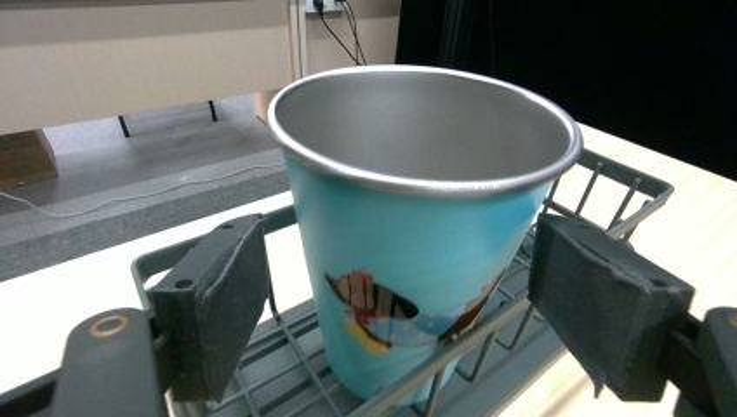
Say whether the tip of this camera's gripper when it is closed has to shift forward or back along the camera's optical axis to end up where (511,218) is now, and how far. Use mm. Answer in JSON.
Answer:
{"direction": "back", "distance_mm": 24}

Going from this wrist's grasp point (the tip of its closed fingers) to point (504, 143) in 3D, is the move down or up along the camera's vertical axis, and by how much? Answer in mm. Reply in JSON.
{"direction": "up", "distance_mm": 31}

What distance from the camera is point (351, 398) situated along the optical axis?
15.7cm

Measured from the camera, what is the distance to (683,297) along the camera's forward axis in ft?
0.210

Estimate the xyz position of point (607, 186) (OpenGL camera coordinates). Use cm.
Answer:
(24.5, 2.3, -38.4)

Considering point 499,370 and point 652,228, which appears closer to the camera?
point 499,370

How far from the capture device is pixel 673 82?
831 millimetres

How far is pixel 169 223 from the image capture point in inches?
52.42

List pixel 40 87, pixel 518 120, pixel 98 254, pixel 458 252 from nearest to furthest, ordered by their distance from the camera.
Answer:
1. pixel 458 252
2. pixel 518 120
3. pixel 98 254
4. pixel 40 87

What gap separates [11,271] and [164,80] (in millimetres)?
737

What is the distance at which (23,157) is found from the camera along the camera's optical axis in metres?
1.450

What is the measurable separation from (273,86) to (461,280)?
1.513 m

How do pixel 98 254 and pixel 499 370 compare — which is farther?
pixel 98 254

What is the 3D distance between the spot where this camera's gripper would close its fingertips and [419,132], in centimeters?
5.5

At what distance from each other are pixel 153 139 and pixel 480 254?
2042 mm

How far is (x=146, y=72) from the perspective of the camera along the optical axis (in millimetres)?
1216

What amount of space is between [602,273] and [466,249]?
0.028 meters

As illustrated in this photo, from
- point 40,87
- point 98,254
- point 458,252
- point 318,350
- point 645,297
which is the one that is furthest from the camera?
point 40,87

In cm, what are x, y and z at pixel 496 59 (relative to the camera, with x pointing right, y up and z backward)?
(41.9, 49.0, -123.4)

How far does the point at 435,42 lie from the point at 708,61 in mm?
777

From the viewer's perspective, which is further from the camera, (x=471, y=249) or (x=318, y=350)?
(x=318, y=350)

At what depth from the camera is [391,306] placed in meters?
0.105

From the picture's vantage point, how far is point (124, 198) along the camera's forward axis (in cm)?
142.5

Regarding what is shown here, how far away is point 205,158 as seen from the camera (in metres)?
1.682

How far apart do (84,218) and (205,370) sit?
1.595 metres

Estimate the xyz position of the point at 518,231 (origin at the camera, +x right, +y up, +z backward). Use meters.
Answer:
(0.039, -0.006, -0.099)

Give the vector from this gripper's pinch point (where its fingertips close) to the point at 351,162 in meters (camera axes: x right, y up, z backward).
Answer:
(-0.016, 0.026, -0.037)
